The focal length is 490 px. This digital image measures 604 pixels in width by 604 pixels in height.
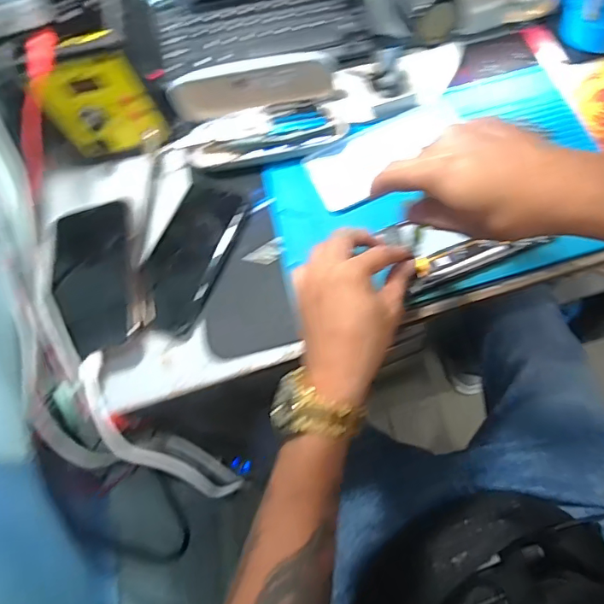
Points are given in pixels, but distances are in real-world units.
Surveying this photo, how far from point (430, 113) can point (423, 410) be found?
0.74 metres

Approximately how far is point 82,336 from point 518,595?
446 mm

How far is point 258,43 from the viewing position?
49.9cm

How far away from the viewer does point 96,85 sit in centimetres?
45.9

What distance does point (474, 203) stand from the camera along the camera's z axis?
266 mm

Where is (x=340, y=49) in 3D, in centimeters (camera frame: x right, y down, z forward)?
(3.9, -24.5, 44.4)

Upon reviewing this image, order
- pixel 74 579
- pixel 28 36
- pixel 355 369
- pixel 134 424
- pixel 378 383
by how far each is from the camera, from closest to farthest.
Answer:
pixel 355 369 → pixel 28 36 → pixel 74 579 → pixel 134 424 → pixel 378 383

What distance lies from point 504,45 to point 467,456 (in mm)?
470

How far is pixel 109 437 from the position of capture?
1.435 feet

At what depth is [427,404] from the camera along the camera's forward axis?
3.522 ft

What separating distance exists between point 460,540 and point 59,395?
34.0 centimetres

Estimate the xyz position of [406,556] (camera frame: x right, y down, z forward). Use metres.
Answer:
(0.097, 0.215, 0.448)

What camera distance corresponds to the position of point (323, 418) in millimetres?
368

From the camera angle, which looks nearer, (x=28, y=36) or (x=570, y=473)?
(x=28, y=36)

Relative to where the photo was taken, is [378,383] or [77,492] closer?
[77,492]

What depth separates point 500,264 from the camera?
41.4cm

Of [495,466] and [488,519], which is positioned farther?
[495,466]

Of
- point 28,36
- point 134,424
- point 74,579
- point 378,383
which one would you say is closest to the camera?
point 28,36

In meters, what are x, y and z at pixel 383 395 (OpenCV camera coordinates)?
(0.190, 0.196, 1.092)

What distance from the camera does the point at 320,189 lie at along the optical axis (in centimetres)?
48.1

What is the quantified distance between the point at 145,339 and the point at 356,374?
20.4cm

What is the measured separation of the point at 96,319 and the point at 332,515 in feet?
0.99

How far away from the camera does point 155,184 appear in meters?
0.52
